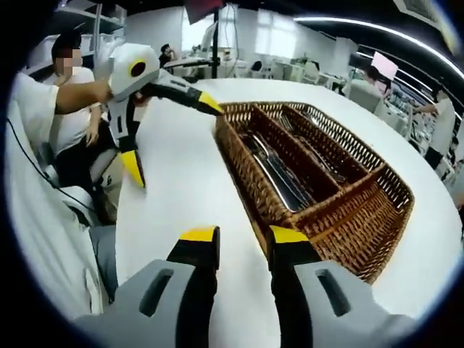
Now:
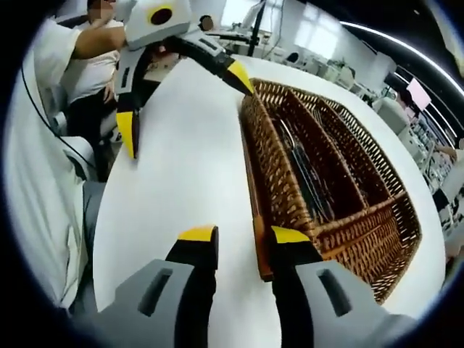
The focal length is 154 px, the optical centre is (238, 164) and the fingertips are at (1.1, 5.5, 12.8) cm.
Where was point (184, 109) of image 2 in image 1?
[169, 143]
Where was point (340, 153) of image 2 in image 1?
[311, 149]
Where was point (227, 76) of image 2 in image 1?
[199, 106]
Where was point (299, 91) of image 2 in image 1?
[263, 104]
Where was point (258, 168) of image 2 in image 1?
[240, 180]
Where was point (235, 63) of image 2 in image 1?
[203, 94]
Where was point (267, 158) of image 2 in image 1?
[245, 171]
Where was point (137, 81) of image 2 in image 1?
[129, 125]
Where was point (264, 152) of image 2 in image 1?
[241, 166]
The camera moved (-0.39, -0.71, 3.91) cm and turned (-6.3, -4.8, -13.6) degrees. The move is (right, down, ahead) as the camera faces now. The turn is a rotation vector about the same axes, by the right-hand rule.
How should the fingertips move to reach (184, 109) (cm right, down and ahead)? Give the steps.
Match in image 1: (169, 143)
Lens distortion: small
With the camera's turn undone = (169, 143) rotated by (6.3, 4.8, 13.6) degrees = (191, 112)
Shift in x = 191 - 184 = 7 px, too small to triangulate
Depth ≈ 24.1 cm
Right of the camera ≈ -9.3 cm
Down from the camera ≈ -9.5 cm
From the fingertips = (right, down, depth) - fingertips = (-9.3, -9.5, 24.1) - (1.1, 5.5, 12.8) = (-10.4, -15.0, 11.3) cm
Between the fingers? no
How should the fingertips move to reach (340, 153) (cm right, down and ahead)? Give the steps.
Match in image 1: (311, 149)
Lens distortion: too large to triangulate
Depth ≈ 22.9 cm
Right of the camera ≈ 17.9 cm
Down from the camera ≈ -2.0 cm
From the fingertips = (right, down, depth) - fingertips = (17.9, -2.0, 22.9) - (1.1, 5.5, 12.8) = (16.8, -7.5, 10.1) cm
Between the fingers? no
